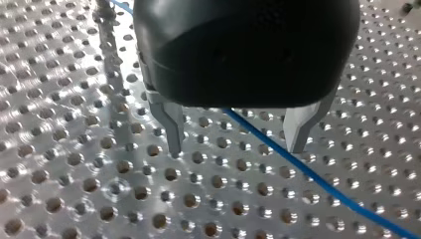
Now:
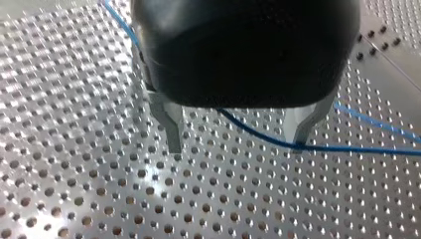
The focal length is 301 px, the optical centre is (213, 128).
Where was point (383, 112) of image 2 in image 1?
out of view
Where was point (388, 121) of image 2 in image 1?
out of view
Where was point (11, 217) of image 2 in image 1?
out of view
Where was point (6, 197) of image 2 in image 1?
out of view
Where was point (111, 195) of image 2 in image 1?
out of view
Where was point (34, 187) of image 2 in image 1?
out of view
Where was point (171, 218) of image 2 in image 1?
out of view
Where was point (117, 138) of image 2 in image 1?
[92, 211]
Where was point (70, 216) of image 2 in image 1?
out of view
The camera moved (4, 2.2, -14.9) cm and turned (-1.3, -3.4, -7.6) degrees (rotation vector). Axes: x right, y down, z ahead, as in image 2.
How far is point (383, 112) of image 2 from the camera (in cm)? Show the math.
In image 1: out of view, so can't triangulate
Estimated depth ≈ 39.7 cm
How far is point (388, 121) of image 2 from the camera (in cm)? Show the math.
In image 1: out of view, so can't triangulate
Estimated depth ≈ 38.9 cm
